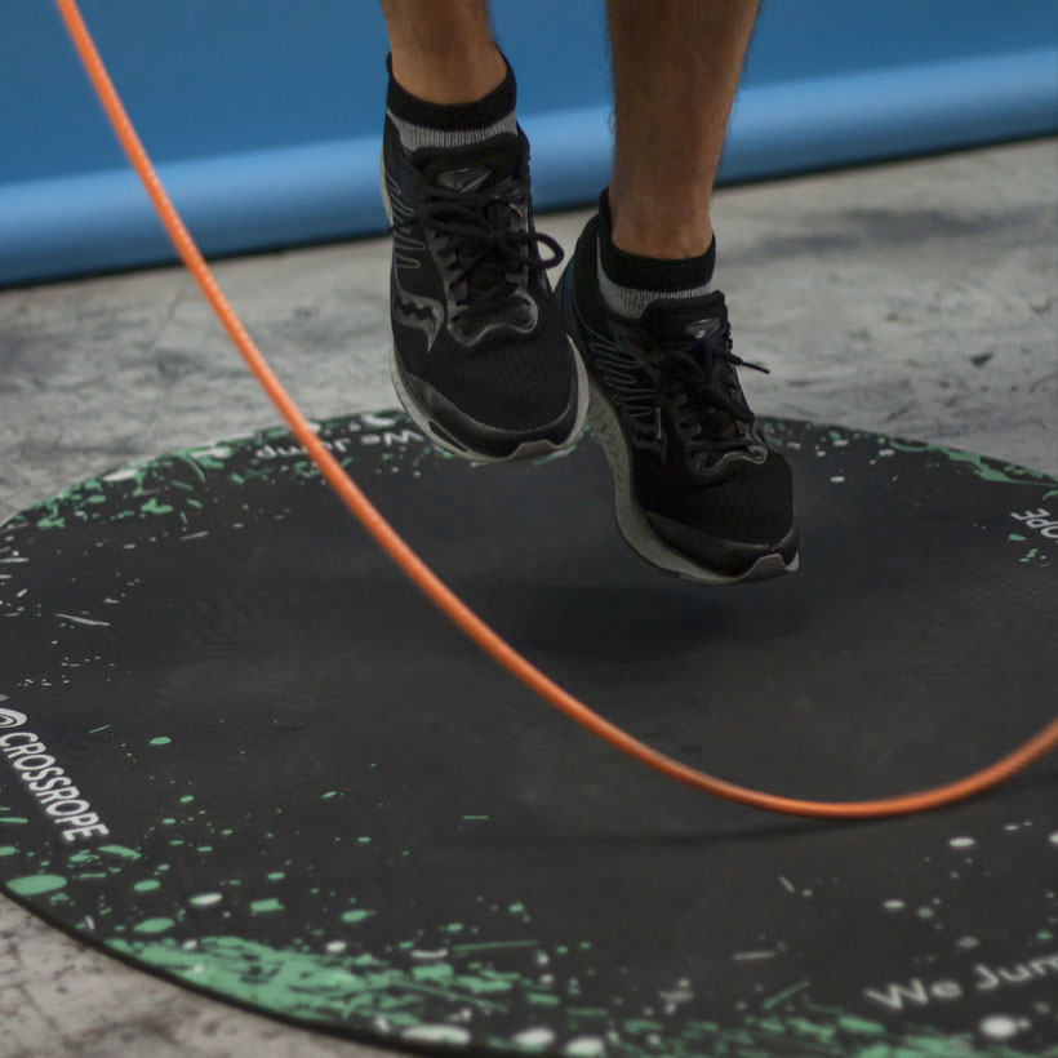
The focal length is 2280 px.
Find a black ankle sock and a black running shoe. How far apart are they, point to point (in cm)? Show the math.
Black ankle sock: pixel (452, 111), depth ≈ 131.8 cm
Black running shoe: pixel (680, 434), depth ≈ 136.0 cm
Offset across the image ≈ 22.9 cm
Depth offset = 136.0 − 131.8 = 4.2 cm
Straight-line distance = √(offset across the image² + depth offset²) = √(22.9² + 4.2²) = 23.3 cm
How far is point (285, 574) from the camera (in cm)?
146.6
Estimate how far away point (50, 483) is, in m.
1.658
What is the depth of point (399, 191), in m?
1.364
